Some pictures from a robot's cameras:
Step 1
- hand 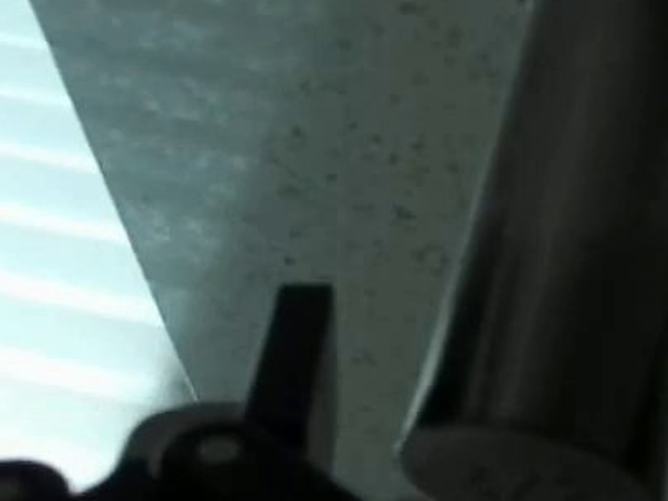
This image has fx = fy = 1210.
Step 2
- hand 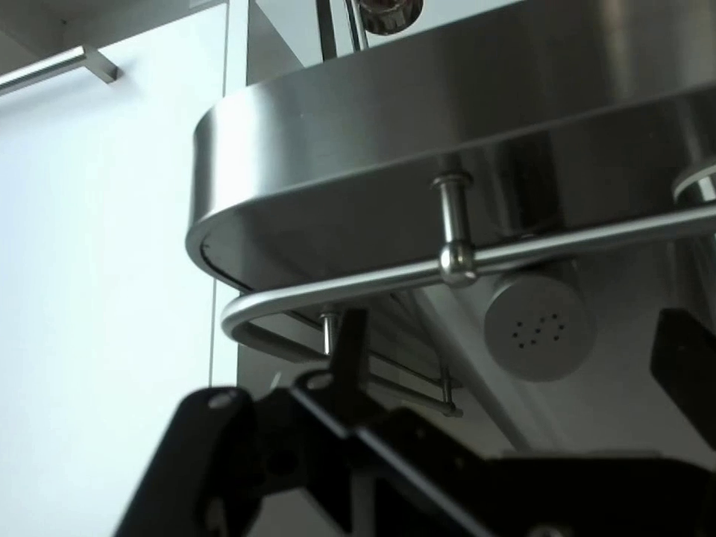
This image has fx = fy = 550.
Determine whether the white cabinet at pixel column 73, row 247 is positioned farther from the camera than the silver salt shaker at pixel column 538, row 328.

Yes

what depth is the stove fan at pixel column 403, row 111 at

Roughly 17.7 cm

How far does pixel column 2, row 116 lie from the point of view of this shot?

Roughly 56.6 cm

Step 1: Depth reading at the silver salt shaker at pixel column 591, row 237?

Roughly 15.0 cm

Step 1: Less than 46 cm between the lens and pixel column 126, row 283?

No

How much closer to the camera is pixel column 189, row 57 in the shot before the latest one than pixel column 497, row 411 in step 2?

3.5 cm

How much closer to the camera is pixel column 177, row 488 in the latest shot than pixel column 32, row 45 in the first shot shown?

82.4 cm

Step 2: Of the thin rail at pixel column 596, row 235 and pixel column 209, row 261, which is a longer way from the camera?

Pixel column 209, row 261

